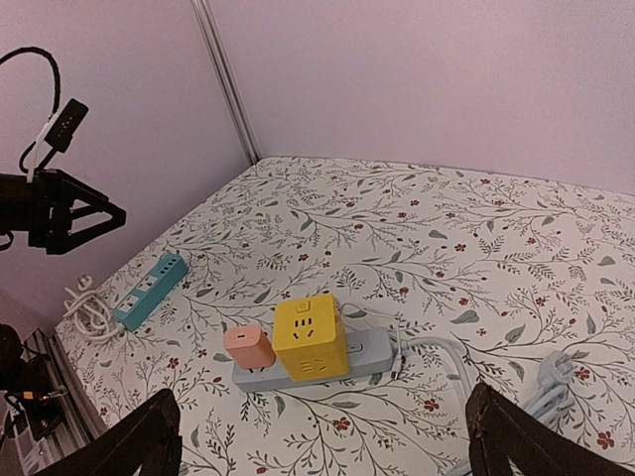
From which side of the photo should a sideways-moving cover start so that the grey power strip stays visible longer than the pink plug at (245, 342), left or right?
left
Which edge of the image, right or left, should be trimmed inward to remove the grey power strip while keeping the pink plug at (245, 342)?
right
